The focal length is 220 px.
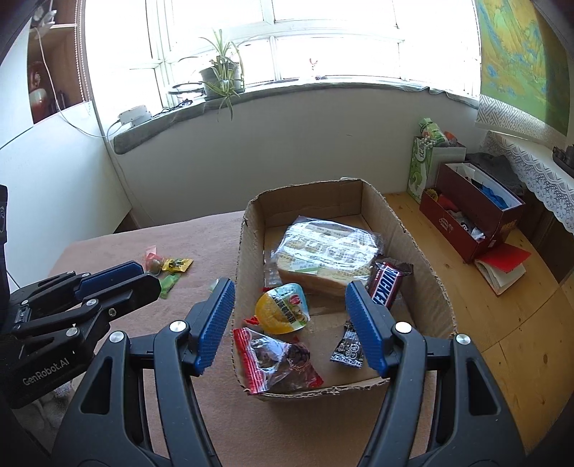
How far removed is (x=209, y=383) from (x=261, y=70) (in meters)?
1.466

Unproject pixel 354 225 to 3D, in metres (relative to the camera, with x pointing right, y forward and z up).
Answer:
(0.098, 0.315, 0.002)

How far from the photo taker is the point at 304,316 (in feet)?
0.528

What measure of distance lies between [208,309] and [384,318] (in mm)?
76

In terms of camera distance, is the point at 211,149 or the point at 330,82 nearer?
the point at 330,82

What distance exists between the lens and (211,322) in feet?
0.267

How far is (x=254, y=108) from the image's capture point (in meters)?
0.611

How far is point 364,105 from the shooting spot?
0.617 meters

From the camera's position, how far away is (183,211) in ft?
2.646

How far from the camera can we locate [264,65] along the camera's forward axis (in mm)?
1095

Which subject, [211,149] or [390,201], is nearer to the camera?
[211,149]

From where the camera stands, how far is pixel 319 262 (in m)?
0.217

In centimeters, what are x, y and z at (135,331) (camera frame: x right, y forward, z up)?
(-20.2, 21.7, -13.8)

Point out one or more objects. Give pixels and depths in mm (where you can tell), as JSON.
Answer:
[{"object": "yellow jelly cup", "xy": [283, 309], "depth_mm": 161}, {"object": "brown cardboard box", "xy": [423, 281], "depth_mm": 174}, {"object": "clear-wrapped bread loaf", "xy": [323, 252]}]

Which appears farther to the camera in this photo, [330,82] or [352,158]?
[352,158]

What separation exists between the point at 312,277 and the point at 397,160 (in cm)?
72.4

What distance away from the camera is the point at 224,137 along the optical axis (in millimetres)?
657

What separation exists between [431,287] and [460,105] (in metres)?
0.875
